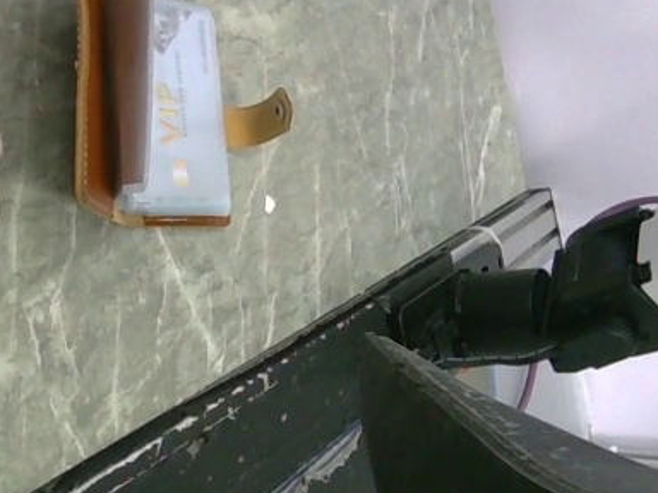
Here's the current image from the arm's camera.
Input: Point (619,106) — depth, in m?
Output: 0.78 meters
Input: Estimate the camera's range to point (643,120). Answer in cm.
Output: 77 centimeters
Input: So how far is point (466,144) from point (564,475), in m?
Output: 0.59 meters
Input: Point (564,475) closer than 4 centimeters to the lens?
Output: no
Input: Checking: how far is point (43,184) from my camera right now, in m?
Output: 0.28 meters
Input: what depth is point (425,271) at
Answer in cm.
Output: 56 centimeters
